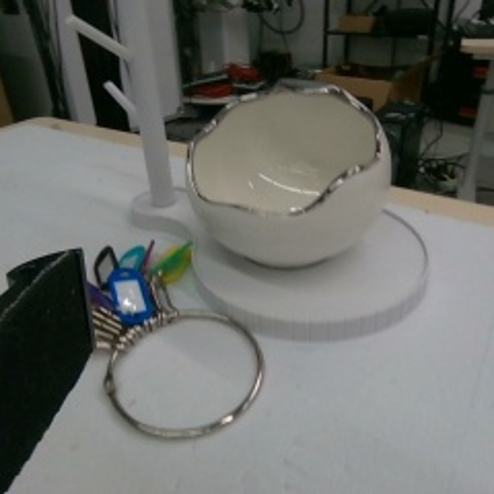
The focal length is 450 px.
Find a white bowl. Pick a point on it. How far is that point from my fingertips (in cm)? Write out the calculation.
Where the fingertips would meet: pixel (290, 272), depth ≈ 11.2 cm
White bowl: pixel (289, 157), depth ≈ 34.1 cm
Ahead = object depth - fingertip depth = 34.1 - 11.2 = 22.9 cm
Right of the fingertips ≈ 1.7 cm
Down from the fingertips ≈ -7.4 cm
Straight-line distance = √(ahead² + right² + down²) = √(22.9² + 1.7² + (-7.4)²) = 24.1 cm
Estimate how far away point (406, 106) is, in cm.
173.9
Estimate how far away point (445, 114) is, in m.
2.349
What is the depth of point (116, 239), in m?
0.362
